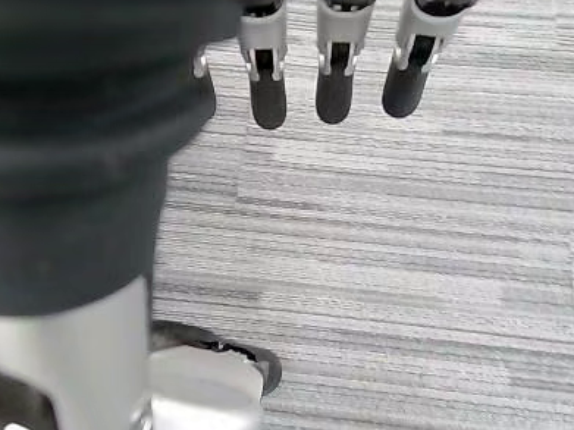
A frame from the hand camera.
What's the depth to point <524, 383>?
50.2 centimeters
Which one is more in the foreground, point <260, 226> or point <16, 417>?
point <16, 417>
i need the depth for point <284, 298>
52.0 centimeters
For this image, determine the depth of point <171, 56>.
5.6 centimeters
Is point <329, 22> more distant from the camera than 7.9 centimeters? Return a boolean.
true
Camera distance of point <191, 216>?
54.8 centimeters
